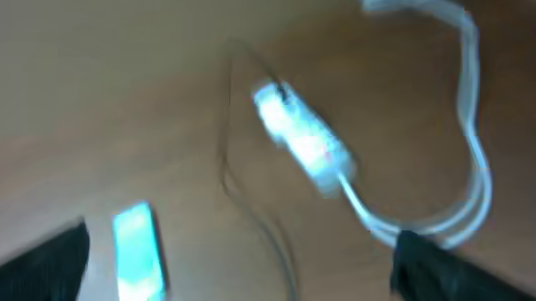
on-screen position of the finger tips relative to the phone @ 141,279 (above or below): above
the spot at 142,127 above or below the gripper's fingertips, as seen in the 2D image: above
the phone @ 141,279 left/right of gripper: left
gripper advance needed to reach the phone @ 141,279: 0.252 metres
